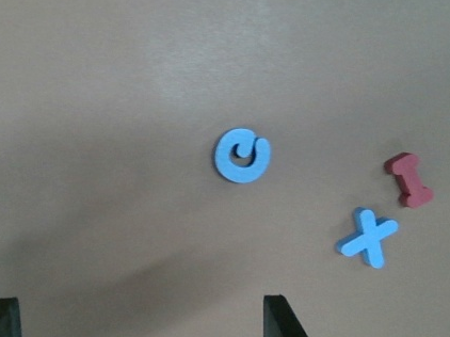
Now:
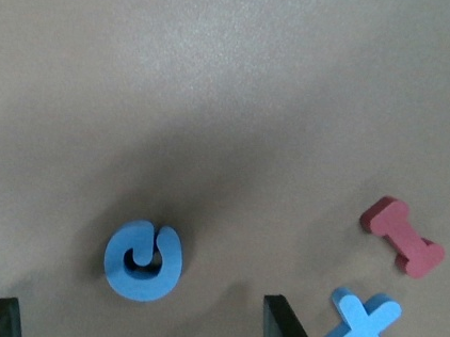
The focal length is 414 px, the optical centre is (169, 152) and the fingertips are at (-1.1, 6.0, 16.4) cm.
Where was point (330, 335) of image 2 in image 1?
[347, 237]
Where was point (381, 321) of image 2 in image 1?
[383, 232]
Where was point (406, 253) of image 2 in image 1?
[410, 190]
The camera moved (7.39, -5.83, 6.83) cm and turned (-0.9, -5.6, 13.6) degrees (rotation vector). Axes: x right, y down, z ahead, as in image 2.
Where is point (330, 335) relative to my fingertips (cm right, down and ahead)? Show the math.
Match in image 1: (347, 237)
Lens distortion: small
With the camera's turn undone = (347, 237) rotated by (0.9, 5.6, -13.6) degrees = (412, 183)
Shift in y = 183 - 335 = -152 px
Pixels from centre = 183 - 152 = 31 px
Depth = (focal length * move down - pixels from centre * move ahead) / shift = (414 * (-5.83) - 31 * 6.83) / (-152) = (-2413.62 - 211.73) / (-152) = -2625.35 / (-152) = 17.3 cm
Right of the camera = (x - centre x) * depth / focal length = (330 - 169) * 17.3 / 414 = 6.7 cm
Down from the camera = (y - centre y) * depth / focal length = (335 - 152) * 17.3 / 414 = 7.6 cm
Offset = (right, down, depth) - fingertips = (6.7, 7.6, 17.3) - (-1.1, 6.0, 16.4) = (7.8, 1.6, 0.9) cm
Between the fingers? no
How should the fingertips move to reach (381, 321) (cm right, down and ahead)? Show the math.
Match in image 1: (383, 232)
Lens distortion: small
With the camera's turn undone = (383, 232) rotated by (0.9, 5.6, -13.6) degrees = (450, 169)
Shift in y = 169 - 321 = -152 px
Pixels from centre = 169 - 152 = 17 px
Depth = (focal length * move down - pixels from centre * move ahead) / shift = (414 * (-5.83) - 17 * 6.83) / (-152) = (-2413.62 - 116.11) / (-152) = -2529.73 / (-152) = 16.6 cm
Right of the camera ~ 8.6 cm
Down from the camera ~ 6.9 cm
Offset = (right, down, depth) - fingertips = (8.6, 6.9, 16.6) - (-1.1, 6.0, 16.4) = (9.7, 0.9, 0.2) cm
Between the fingers? no
